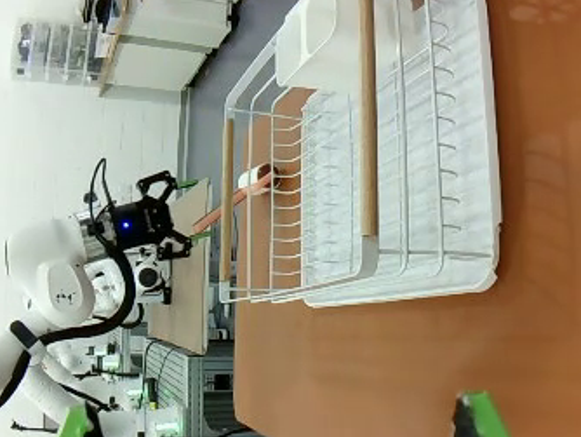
Of the two, the surface at (183, 7) and the surface at (449, 108), which one is farther back? Answer in a sentence.
The more distant is the surface at (183, 7).
Could you tell me how far apart the surface at (449, 108) and the surface at (496, 328) really are? No need to be exact. Tell me briefly.
Roughly 24 cm.
Depth of the surface at (456, 190) from the viewer? No need to be exact. Tell me briefly.
Approximately 63 cm.
How much distance lies between the surface at (343, 194) and the surface at (183, 7), point to point? No need to be exact. Tell me briefly.
Somewhere around 262 cm.
how far apart the surface at (456, 190) and the surface at (456, 73)
No need to be exact. Tell me briefly.
approx 13 cm
Is the distance from the camera to the surface at (496, 328) greater than the distance to the surface at (456, 73)? True or false?
False.
Distance of the surface at (343, 194) from the lens? No need to be exact. Tell me briefly.
About 89 cm.
how far away is the surface at (413, 347) from the camera in this shot
No need to be exact. Tell me briefly.
Around 68 cm.
